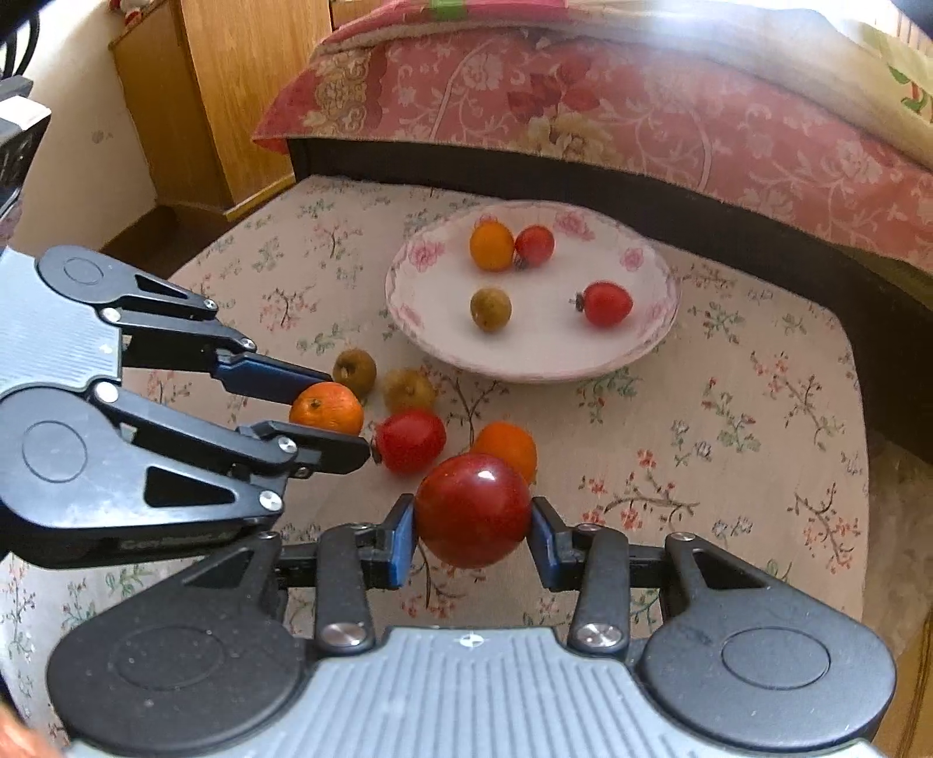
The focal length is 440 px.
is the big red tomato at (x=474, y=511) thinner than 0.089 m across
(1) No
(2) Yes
2

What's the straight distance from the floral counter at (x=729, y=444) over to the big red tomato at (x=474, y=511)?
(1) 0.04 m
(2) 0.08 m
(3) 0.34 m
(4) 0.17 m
4

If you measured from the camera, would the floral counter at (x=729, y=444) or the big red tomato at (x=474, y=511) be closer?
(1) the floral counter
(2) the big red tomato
2

